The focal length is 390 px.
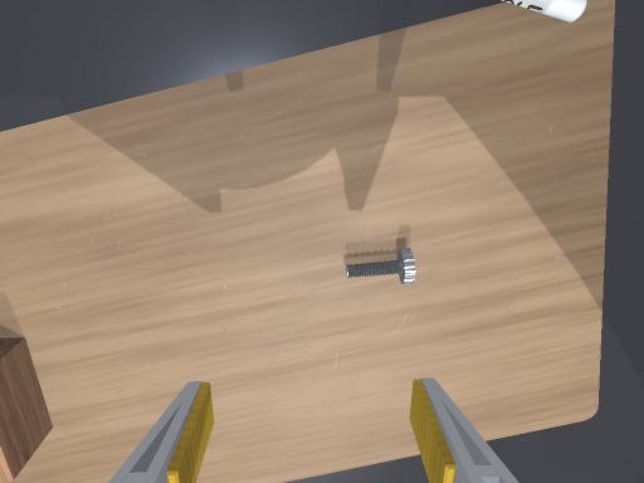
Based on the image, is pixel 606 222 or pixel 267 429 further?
pixel 267 429

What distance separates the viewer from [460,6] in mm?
131

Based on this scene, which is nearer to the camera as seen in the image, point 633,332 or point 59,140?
point 59,140

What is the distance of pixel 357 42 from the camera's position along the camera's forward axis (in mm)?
134

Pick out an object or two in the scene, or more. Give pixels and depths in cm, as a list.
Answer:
- bolt [389,267]: 15.5 cm

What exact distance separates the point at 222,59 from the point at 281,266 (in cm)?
8.0

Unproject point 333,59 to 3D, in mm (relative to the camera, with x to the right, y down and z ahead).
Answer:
(4, -63, 135)

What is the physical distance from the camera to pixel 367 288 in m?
0.169

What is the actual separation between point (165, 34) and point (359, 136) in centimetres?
7.5

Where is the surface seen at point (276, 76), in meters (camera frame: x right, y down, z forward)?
(-0.016, -0.058, 0.136)

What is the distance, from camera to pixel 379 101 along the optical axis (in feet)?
0.462

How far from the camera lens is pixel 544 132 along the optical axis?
0.148m

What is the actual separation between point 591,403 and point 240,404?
0.582 ft

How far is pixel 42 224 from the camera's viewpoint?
6.00 inches

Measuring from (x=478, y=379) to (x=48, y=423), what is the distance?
8.20 inches

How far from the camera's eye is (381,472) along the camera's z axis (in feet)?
0.693

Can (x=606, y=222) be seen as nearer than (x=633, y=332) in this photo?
Yes

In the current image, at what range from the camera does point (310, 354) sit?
0.180 m
